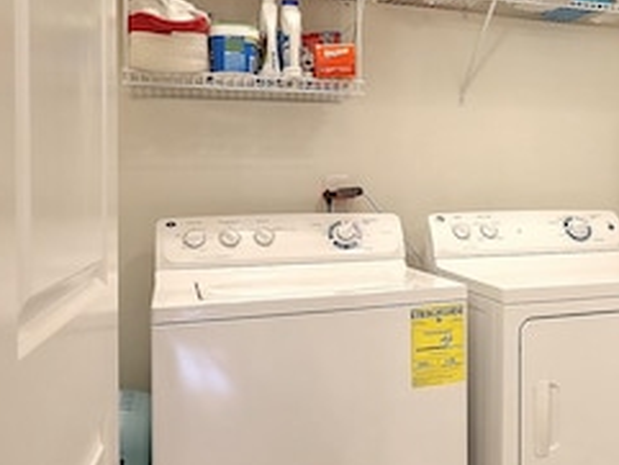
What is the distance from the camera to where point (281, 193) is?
2.21 metres

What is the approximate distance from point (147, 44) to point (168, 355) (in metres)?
0.79

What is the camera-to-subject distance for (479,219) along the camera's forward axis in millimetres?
2077

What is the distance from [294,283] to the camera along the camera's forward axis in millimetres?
1833

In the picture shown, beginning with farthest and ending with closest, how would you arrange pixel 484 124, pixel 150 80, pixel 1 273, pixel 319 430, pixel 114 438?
pixel 484 124
pixel 150 80
pixel 319 430
pixel 114 438
pixel 1 273

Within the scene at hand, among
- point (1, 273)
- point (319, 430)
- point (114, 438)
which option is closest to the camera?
point (1, 273)

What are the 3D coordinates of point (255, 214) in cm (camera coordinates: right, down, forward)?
(-13, -6, 214)

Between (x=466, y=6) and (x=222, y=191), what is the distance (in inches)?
38.8

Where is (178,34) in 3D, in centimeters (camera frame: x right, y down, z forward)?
(-31, -51, 182)

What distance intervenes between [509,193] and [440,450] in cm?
105

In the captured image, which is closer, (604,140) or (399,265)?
(399,265)

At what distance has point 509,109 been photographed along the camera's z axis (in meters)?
2.31

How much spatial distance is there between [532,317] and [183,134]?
118 cm

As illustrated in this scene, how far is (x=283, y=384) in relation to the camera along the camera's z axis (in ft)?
5.12

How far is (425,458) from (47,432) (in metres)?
1.15

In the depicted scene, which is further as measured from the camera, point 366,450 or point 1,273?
point 366,450

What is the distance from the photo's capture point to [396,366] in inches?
62.9

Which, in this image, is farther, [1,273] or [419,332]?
[419,332]

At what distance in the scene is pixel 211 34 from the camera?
6.19ft

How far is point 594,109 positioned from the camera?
2356 millimetres

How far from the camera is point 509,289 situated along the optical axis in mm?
1577

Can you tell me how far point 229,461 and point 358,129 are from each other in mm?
1106

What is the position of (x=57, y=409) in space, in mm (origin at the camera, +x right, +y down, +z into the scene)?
(-208, 155, 694)
